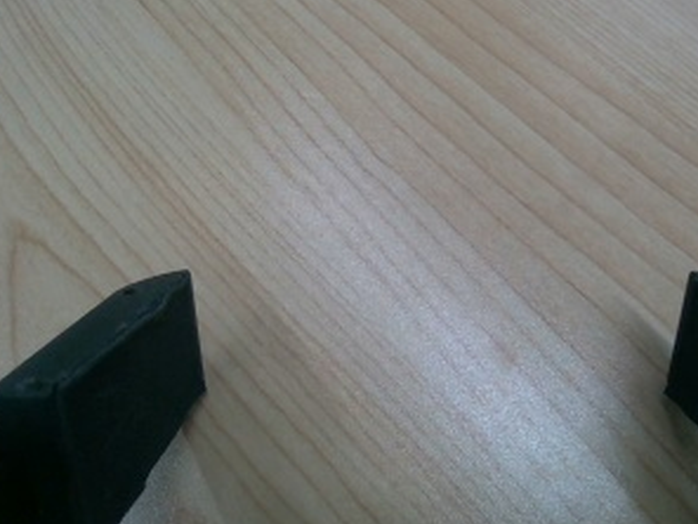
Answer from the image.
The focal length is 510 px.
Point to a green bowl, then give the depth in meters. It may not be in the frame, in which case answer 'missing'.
missing
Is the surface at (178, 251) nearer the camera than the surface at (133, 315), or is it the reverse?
The surface at (133, 315)
